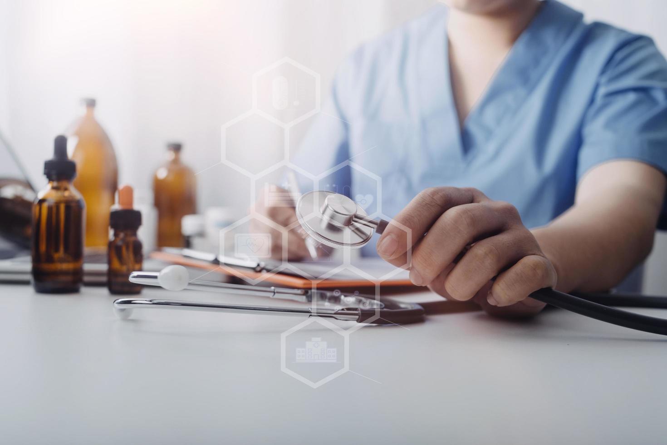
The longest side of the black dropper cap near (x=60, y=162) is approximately 3.1 centimetres.
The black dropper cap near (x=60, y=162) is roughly 2.2 centimetres across.
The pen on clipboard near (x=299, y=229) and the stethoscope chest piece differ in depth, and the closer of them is the stethoscope chest piece.
